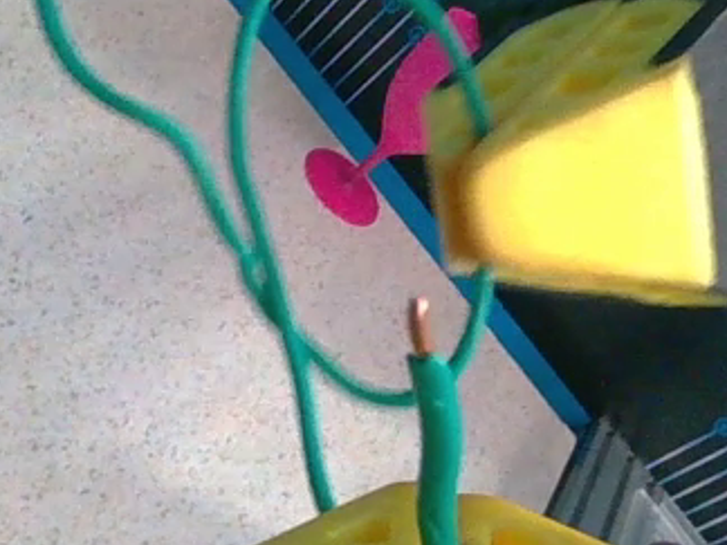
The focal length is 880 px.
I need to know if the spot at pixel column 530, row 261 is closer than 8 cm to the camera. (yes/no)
no

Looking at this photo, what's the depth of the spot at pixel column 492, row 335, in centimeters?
It's about 73.5 cm away.

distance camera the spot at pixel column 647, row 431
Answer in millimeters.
Somewhere near 769 mm.

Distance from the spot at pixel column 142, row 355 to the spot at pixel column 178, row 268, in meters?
I'd say 0.071 m.

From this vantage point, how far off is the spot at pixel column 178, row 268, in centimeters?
53.6 cm, roughly.

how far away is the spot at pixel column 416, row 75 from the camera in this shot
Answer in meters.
That's 0.615 m.

